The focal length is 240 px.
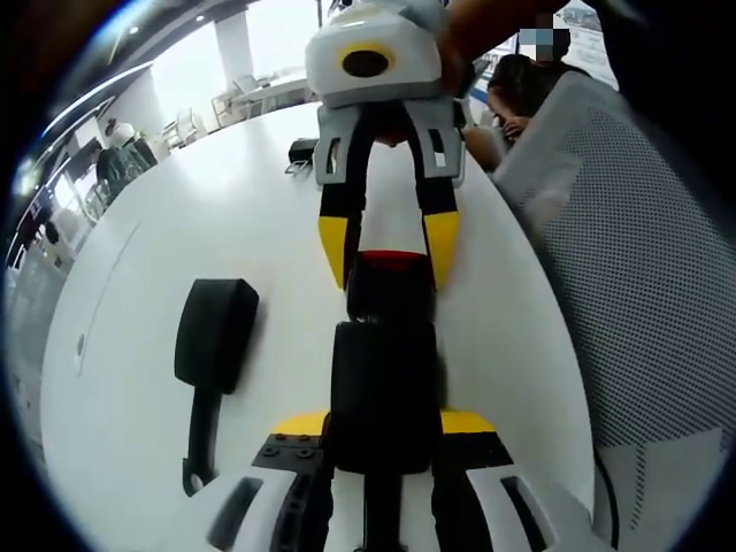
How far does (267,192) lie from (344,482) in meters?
0.28

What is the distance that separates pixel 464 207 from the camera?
0.21m

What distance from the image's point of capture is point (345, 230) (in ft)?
0.49

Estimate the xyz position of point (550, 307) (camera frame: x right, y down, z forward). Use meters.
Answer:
(0.128, 0.011, 0.150)

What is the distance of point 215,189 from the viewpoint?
0.26 metres

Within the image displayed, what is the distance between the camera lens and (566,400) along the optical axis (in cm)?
11.3

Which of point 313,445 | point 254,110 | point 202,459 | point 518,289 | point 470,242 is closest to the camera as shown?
point 313,445

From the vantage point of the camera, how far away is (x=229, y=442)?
109 millimetres

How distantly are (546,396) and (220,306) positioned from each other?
212mm

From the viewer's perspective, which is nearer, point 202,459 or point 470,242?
point 202,459

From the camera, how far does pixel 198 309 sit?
0.13m

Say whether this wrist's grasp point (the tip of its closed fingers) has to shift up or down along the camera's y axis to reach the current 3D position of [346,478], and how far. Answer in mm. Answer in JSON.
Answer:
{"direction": "down", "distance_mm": 40}

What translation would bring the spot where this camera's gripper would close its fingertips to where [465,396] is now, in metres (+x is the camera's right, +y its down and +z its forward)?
(0.045, 0.000, 0.008)

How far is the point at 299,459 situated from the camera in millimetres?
62

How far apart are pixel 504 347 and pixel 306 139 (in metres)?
0.31

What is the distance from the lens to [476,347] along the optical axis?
13.8 cm

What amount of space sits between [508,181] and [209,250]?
327mm

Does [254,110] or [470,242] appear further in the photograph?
[254,110]

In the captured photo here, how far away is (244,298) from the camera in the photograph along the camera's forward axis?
141mm

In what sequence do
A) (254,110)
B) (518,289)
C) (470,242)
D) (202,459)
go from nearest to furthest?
(202,459), (518,289), (470,242), (254,110)

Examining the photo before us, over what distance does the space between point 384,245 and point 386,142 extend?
9.1 cm

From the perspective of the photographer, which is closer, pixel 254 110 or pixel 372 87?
pixel 372 87

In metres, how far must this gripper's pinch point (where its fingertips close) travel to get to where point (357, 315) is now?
0.05

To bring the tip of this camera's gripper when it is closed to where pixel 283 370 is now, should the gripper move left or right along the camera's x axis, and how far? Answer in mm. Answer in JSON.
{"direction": "left", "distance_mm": 62}

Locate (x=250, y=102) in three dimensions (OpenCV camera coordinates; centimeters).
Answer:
(-103.1, -151.6, 128.8)

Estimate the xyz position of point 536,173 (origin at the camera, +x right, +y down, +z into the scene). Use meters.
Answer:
(0.162, -0.123, 0.190)

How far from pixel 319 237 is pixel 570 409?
0.754ft
